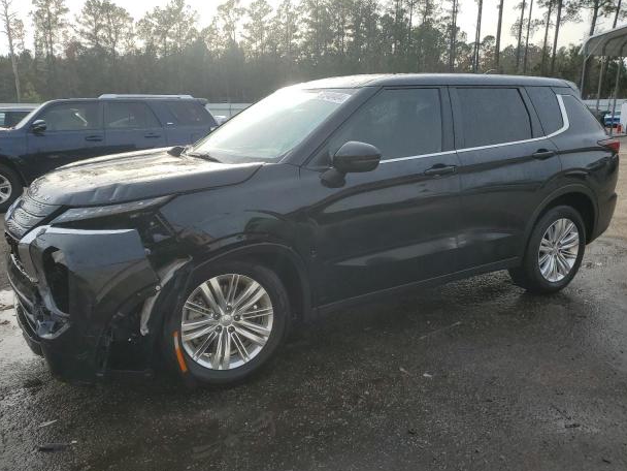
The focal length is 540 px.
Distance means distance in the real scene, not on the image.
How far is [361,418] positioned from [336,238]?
1.09 meters

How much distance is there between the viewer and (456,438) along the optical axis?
274cm

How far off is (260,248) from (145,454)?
1.21 meters

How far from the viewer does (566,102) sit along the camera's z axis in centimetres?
480

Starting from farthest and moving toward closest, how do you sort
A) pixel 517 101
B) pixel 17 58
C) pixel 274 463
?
pixel 17 58 > pixel 517 101 > pixel 274 463

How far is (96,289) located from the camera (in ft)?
8.63

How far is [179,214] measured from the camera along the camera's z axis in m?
2.83

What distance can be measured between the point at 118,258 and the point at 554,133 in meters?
3.72

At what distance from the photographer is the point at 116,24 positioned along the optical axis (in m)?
77.1

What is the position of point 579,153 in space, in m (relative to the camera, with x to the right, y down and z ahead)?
(2.31, -0.71, 4.68)

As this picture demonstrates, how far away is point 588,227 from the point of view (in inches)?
198

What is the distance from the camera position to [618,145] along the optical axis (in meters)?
5.02

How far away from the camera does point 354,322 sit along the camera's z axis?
423 cm

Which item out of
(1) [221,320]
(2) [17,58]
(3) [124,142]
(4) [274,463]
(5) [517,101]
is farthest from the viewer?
(2) [17,58]

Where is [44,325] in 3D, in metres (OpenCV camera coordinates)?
(-1.38, 0.46, 2.75)

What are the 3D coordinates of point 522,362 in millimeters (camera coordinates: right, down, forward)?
(1393, 843, 3586)

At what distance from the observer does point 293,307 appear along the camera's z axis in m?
3.42

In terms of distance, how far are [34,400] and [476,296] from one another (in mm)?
3558

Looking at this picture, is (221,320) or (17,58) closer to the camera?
(221,320)

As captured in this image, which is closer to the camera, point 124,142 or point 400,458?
point 400,458

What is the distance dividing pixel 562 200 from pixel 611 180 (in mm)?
643

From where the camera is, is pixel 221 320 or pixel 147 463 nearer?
pixel 147 463

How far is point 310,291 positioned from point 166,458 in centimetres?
126
